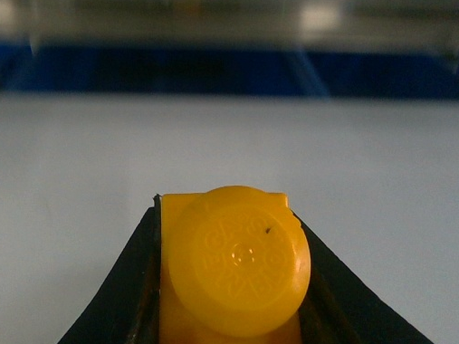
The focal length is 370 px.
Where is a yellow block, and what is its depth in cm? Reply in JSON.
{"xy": [235, 268], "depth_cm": 6.6}
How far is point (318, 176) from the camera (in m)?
0.28
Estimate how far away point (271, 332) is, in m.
0.07
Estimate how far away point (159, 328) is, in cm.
7.3
